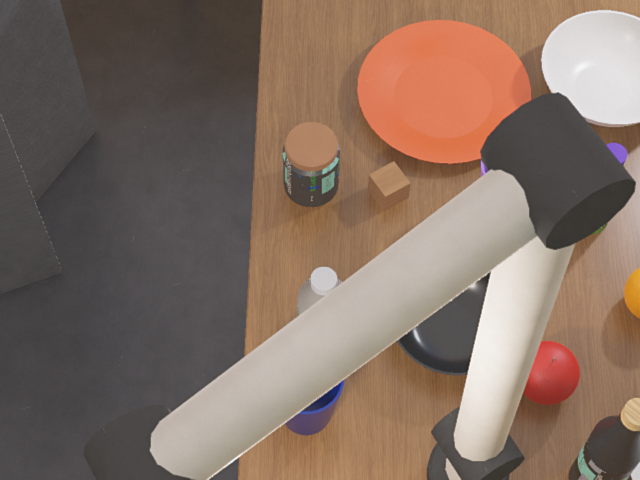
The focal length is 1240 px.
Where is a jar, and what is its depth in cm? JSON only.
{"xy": [311, 164], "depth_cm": 155.3}
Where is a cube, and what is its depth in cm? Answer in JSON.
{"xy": [388, 186], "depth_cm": 161.5}
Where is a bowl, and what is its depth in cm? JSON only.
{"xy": [597, 66], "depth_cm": 175.1}
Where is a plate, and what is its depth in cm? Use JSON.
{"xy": [440, 89], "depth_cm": 173.1}
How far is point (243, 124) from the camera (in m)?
2.71
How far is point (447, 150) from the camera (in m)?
1.67
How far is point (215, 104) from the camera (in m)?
2.73
